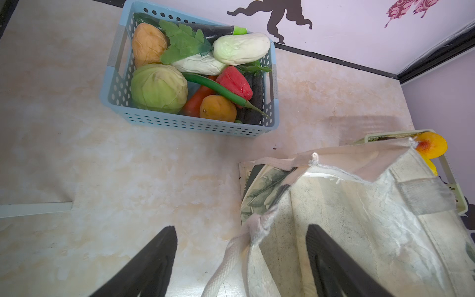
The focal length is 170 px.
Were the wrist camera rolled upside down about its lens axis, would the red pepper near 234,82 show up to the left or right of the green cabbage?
left

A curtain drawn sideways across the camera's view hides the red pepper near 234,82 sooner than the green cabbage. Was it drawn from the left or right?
right

